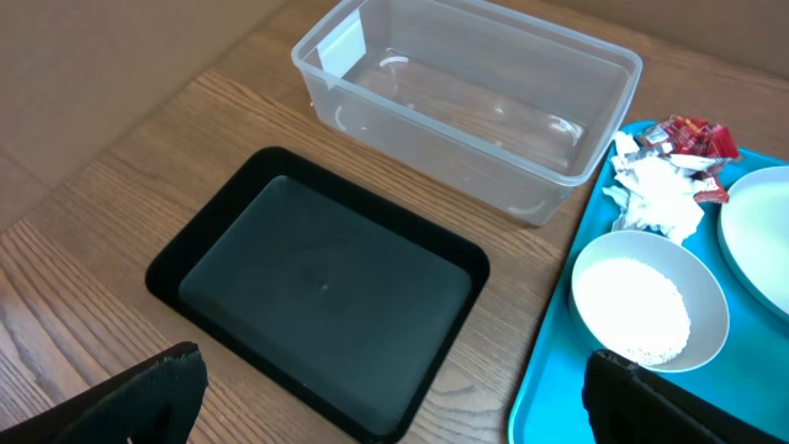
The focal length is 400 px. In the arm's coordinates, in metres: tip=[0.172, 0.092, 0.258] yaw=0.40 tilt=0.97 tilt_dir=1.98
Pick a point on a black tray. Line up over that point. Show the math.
Black tray: at (327, 283)
Spot straight below the gripper: (397, 425)
Error right in the picture ≈ -0.069 m
Error up in the picture ≈ 0.124 m
Picture right, in the arm's axes = (cos(yaw), sin(yaw)) = (cos(0.40), sin(0.40)) = (0.921, 0.389)
Picture up, in the arm's axes = (-sin(yaw), cos(yaw)) = (-0.389, 0.921)
Move = error right × picture right + error up × picture up = -0.069 × (0.921, 0.389) + 0.124 × (-0.389, 0.921) = (-0.112, 0.087) m
Target = tip + move = (0.172, 0.092) + (-0.112, 0.087) = (0.060, 0.179) m
Length of the move = √((-0.112)² + 0.087²) = 0.142 m
Lined up before the move (within 0.02 m)? 0.142 ≥ 0.02, so no
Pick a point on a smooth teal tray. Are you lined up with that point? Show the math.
Smooth teal tray: at (741, 381)
Spot straight below the gripper: (397, 425)
Error right in the picture ≈ 0.288 m
Error up in the picture ≈ 0.034 m
Picture right, in the arm's axes = (cos(yaw), sin(yaw)) = (cos(0.40), sin(0.40)) = (0.921, 0.389)
Picture up, in the arm's axes = (-sin(yaw), cos(yaw)) = (-0.389, 0.921)
Move = error right × picture right + error up × picture up = 0.288 × (0.921, 0.389) + 0.034 × (-0.389, 0.921) = (0.252, 0.143) m
Target = tip + move = (0.172, 0.092) + (0.252, 0.143) = (0.424, 0.235) m
Length of the move = √(0.252² + 0.143²) = 0.290 m
Lined up (within 0.02 m)? 0.290 ≥ 0.02, so no
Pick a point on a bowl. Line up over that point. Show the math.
Bowl: at (639, 246)
Spot straight below the gripper: (397, 425)
Error right in the picture ≈ 0.218 m
Error up in the picture ≈ 0.145 m
Picture right, in the arm's axes = (cos(yaw), sin(yaw)) = (cos(0.40), sin(0.40)) = (0.921, 0.389)
Picture up, in the arm's axes = (-sin(yaw), cos(yaw)) = (-0.389, 0.921)
Move = error right × picture right + error up × picture up = 0.218 × (0.921, 0.389) + 0.145 × (-0.389, 0.921) = (0.144, 0.218) m
Target = tip + move = (0.172, 0.092) + (0.144, 0.218) = (0.316, 0.310) m
Length of the move = √(0.144² + 0.218²) = 0.261 m
Lined up before the move (within 0.02 m)? 0.261 ≥ 0.02, so no
